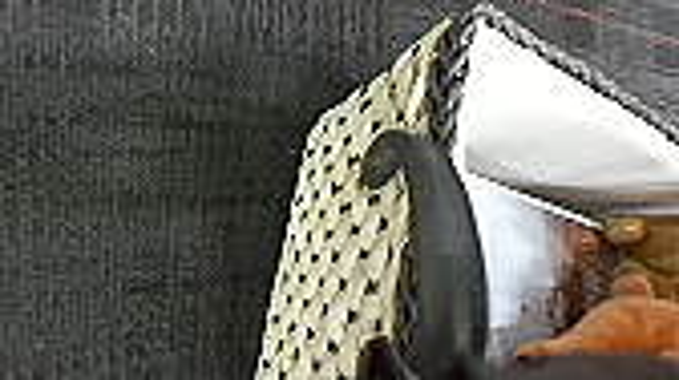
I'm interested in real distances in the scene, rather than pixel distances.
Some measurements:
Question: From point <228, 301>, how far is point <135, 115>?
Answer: 15.6 cm.

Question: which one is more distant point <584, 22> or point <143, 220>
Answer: Point <584, 22>.

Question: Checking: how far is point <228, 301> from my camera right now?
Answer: 28.9 cm.

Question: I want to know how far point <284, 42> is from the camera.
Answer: 31.4 cm.

